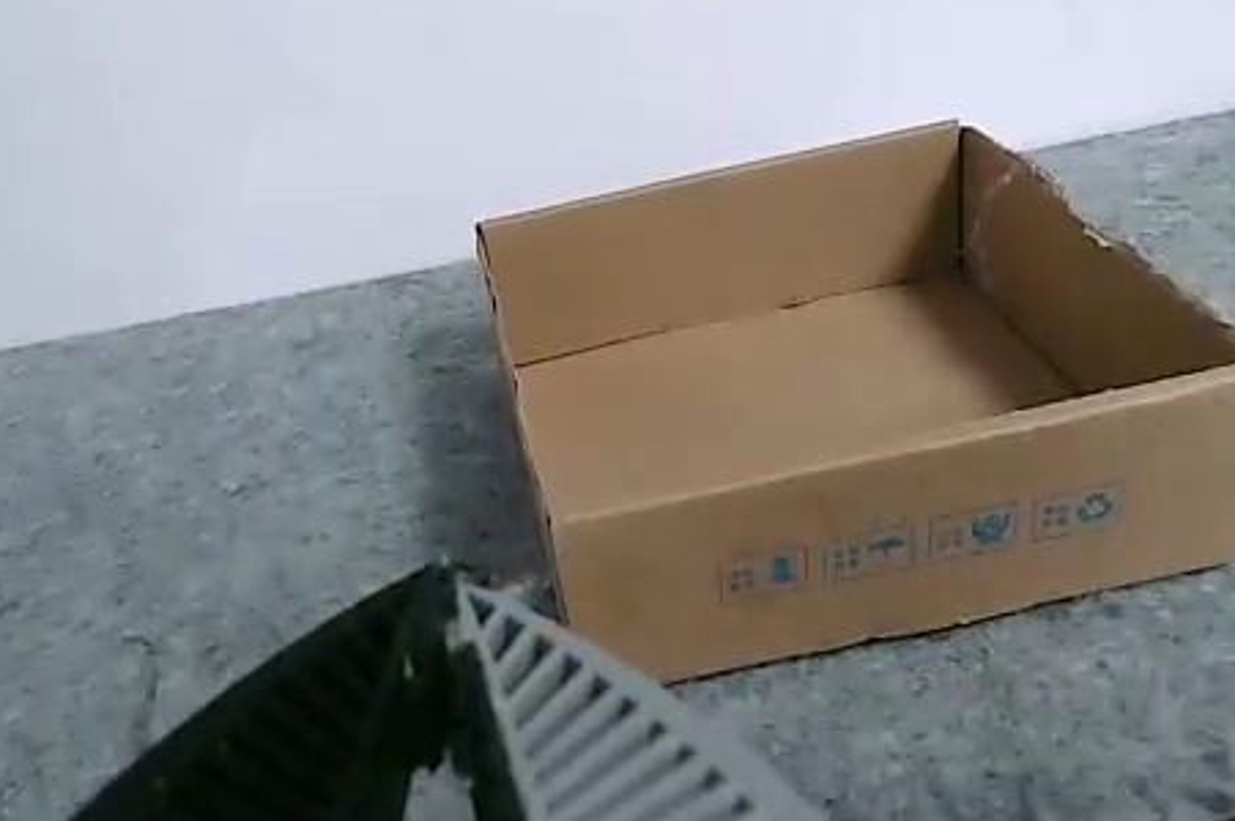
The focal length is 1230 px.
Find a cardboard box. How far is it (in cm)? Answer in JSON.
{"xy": [850, 392], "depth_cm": 35.6}
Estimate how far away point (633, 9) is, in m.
0.426
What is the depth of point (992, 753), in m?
0.244
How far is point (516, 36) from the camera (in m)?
0.427
